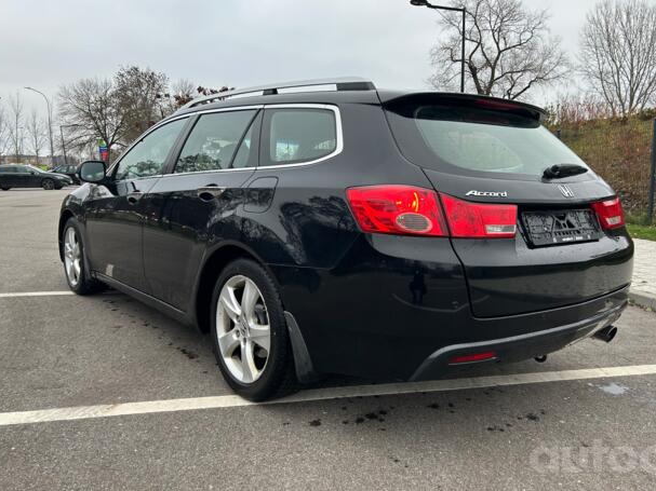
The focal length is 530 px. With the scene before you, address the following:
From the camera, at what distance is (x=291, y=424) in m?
2.71

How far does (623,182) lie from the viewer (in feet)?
41.1

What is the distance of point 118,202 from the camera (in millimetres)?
4267

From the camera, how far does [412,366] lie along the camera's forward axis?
2302mm

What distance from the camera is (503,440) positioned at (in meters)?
2.55

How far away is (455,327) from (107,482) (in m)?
1.58

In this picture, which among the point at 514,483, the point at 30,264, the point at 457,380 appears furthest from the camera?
the point at 30,264

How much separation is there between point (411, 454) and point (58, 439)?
1.66 meters

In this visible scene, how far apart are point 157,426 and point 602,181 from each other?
9.11 feet

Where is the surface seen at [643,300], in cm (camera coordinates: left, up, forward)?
(-314, -55, 520)

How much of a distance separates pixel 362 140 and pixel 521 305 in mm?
1052

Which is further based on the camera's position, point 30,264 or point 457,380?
point 30,264

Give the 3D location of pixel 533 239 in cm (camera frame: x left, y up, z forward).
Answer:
(-95, 3, 243)

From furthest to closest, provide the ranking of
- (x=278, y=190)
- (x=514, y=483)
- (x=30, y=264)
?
(x=30, y=264), (x=278, y=190), (x=514, y=483)

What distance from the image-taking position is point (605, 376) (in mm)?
3385

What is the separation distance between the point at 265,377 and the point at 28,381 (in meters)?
1.54

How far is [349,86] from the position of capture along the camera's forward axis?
111 inches

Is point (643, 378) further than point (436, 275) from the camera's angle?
Yes

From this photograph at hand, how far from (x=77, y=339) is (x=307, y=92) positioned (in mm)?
2538

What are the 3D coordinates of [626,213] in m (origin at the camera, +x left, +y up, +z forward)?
(-6.59, 0.72, 11.57)

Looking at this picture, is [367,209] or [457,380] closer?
[367,209]

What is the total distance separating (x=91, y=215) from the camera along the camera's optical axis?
4.77m

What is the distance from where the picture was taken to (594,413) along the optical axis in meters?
2.85
